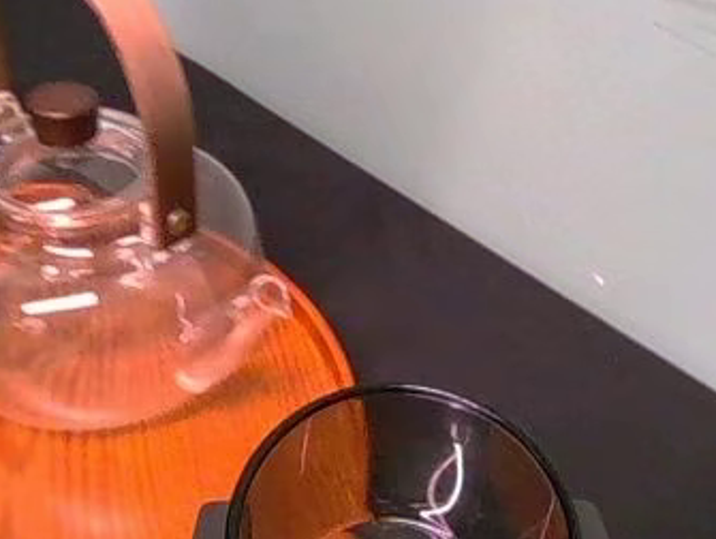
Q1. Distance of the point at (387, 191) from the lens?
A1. roughly 51.3 cm

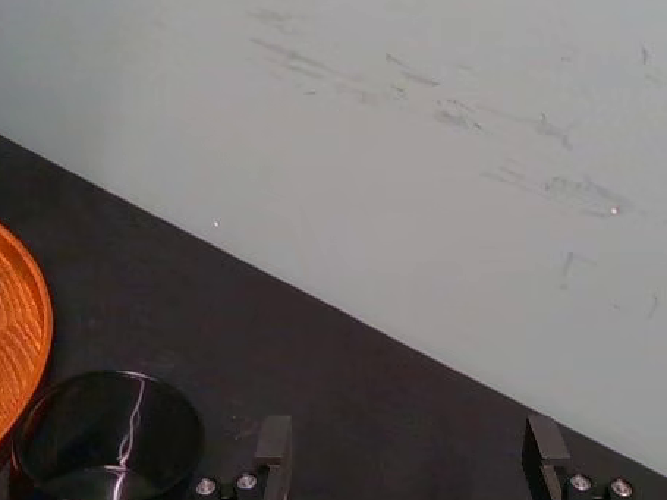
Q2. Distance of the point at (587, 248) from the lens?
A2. roughly 37.1 cm

